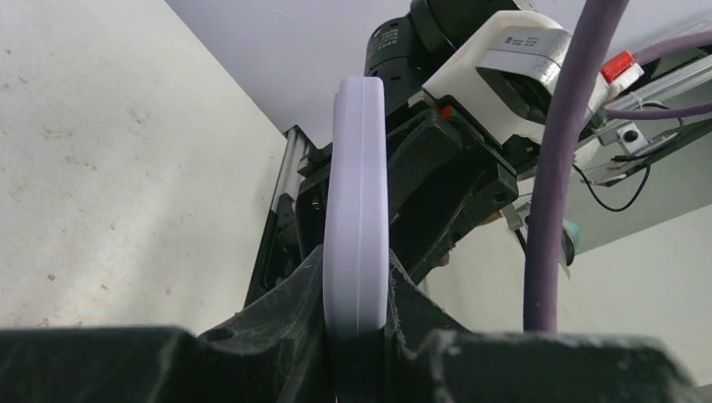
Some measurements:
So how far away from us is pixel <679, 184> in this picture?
Maybe 2556 millimeters.
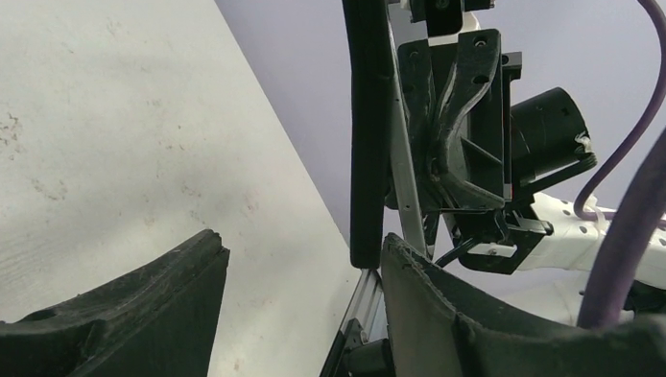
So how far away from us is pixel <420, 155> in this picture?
Maybe 166 millimeters.
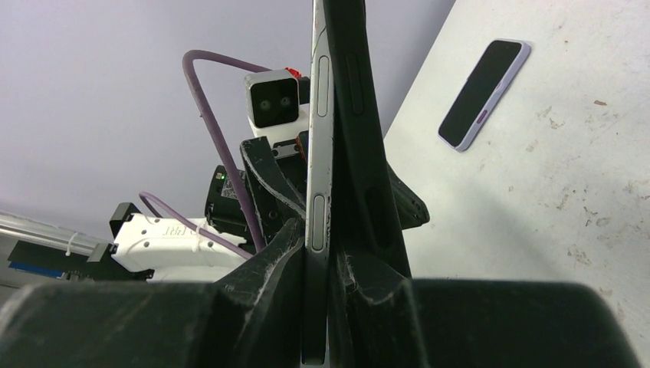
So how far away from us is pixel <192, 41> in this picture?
Maybe 624 millimeters.
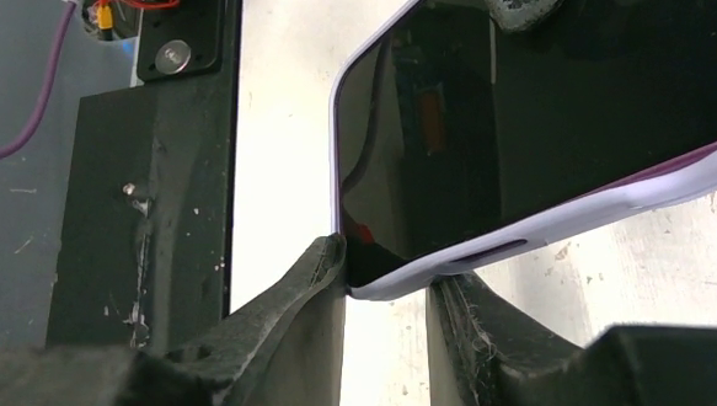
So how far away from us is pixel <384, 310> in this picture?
Maybe 323 millimeters.
